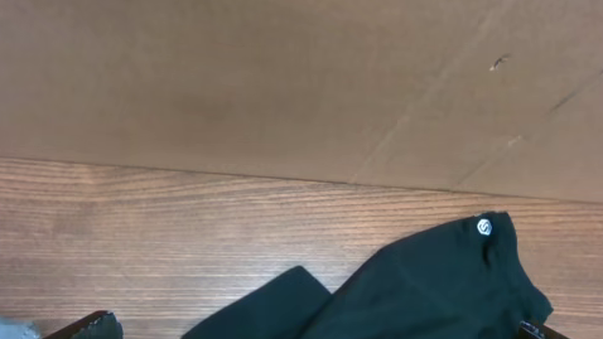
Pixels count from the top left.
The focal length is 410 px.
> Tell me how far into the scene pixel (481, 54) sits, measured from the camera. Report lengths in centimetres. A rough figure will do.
30
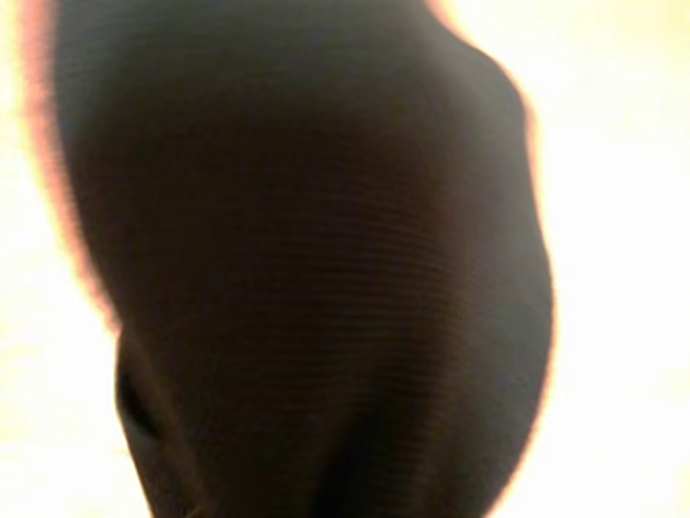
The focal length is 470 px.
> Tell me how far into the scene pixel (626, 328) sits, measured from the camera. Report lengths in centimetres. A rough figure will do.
32
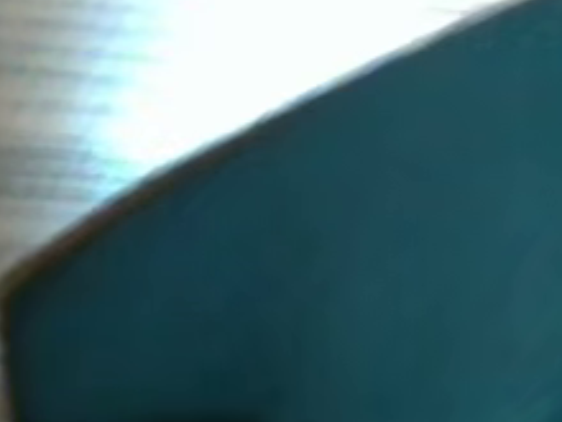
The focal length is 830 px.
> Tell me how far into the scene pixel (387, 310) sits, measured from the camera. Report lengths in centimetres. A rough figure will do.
12
